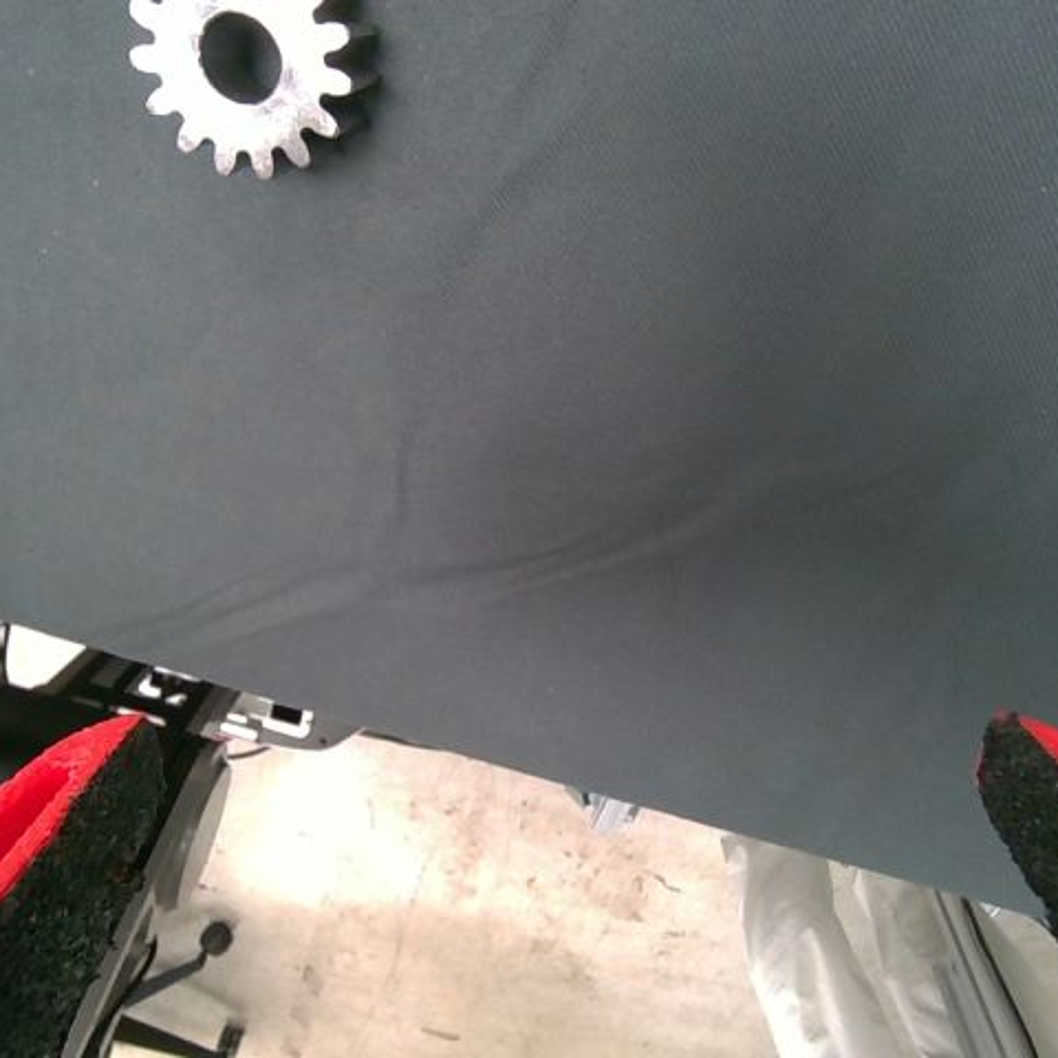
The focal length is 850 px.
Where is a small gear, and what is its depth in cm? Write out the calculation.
Pixel: (250, 126)
Endpoints: (157, 89), (360, 89)
Span in the image = 360 - 157 = 203 px
Real span ≈ 3.8 cm
Depth = focal length · real span / span in the image = 850 · 3.8 / 203 = 15.9 cm
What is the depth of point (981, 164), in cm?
17.6
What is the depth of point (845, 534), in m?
0.224
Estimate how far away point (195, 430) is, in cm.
22.3
